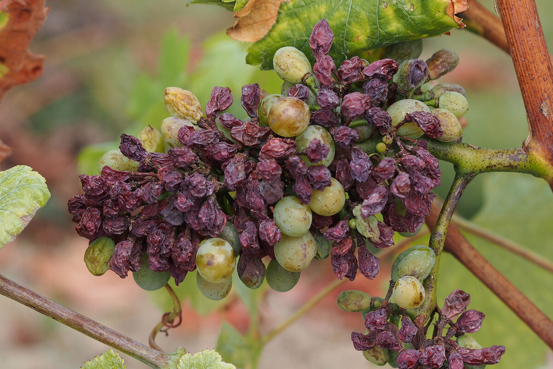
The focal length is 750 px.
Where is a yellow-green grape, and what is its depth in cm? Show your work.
Location: (215, 260)
Edge pixels: (213, 238), (217, 282)
Size in the image = sqrt((217 - 213)^2 + (282 - 238)^2) = 44 px
True size ≈ 1.5 cm
Depth = focal length * true size / size in the image = 750 * 1.5 / 44 = 25.6 cm
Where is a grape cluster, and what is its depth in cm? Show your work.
Location: (276, 174)
Edge pixels: (88, 238), (467, 105)
Size in the image = sqrt((467 - 88)^2 + (238 - 105)^2) = 402 px
True size ≈ 13.6 cm
Depth = focal length * true size / size in the image = 750 * 13.6 / 402 = 25.4 cm
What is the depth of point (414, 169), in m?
0.246
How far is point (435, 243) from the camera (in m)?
0.268
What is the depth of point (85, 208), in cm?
26.3
